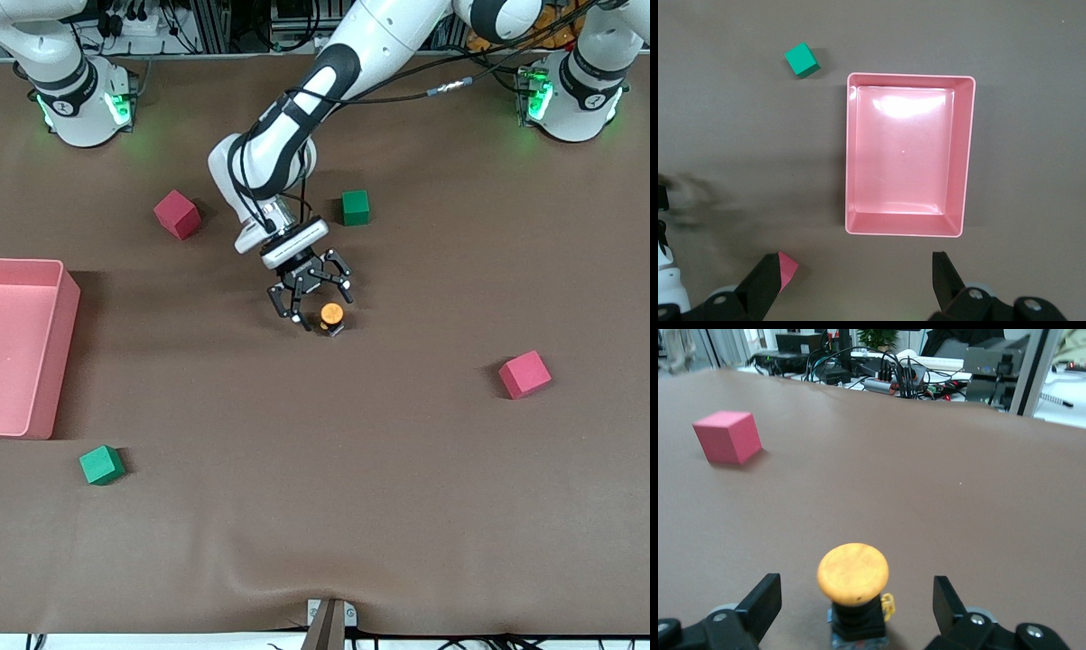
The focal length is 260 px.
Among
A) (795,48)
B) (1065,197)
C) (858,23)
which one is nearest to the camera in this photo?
(795,48)

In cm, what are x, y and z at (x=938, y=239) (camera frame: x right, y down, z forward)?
(16.1, 19.2, 63.9)

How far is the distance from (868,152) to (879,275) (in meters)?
0.318

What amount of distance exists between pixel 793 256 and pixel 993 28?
71.2cm

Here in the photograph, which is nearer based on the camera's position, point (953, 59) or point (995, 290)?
point (953, 59)

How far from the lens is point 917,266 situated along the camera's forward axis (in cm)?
65.2

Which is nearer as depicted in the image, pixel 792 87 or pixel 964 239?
pixel 792 87

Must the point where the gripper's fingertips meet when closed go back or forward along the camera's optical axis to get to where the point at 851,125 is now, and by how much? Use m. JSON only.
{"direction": "forward", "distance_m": 0.370}

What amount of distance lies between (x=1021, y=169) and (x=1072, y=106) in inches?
6.95

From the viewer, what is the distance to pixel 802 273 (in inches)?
26.12

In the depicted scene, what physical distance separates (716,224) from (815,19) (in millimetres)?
544

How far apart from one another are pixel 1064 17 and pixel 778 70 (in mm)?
631

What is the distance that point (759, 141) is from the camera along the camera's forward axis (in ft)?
1.999

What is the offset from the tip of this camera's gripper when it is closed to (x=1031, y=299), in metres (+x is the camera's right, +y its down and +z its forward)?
(0.070, -0.008, -0.068)

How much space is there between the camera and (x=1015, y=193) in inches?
24.20

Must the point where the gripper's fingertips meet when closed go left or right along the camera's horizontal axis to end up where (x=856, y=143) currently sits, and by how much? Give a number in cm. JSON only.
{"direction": "left", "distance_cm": 2.9}

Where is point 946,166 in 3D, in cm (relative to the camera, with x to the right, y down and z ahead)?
(17.3, 1.1, 60.7)

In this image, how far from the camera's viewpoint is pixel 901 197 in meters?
0.623

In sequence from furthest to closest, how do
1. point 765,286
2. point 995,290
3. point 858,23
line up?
point 995,290 → point 858,23 → point 765,286

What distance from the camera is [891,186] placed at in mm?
619

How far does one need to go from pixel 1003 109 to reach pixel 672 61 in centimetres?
75.8

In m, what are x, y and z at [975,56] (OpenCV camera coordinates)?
(0.224, -0.230, 0.566)

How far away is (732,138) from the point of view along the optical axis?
2.000 feet

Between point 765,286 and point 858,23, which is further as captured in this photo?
point 858,23

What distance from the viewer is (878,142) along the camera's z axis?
1.976 feet

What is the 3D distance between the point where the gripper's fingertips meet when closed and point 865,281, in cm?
55.8

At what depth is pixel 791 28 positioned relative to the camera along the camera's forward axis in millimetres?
566
